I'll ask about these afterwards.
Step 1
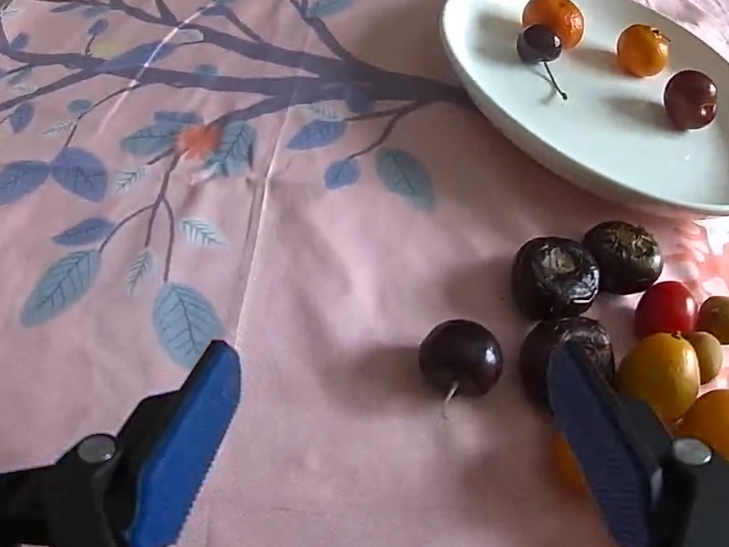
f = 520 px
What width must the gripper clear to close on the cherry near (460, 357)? Approx. 3.1 cm.
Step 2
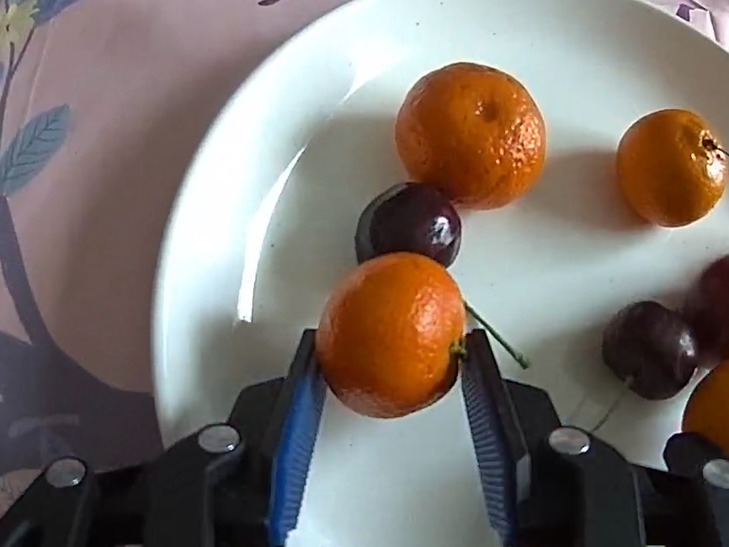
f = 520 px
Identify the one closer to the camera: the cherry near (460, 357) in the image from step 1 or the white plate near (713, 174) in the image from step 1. The cherry.
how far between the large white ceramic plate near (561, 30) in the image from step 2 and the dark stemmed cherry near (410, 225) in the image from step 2 Approx. 11.1 cm.
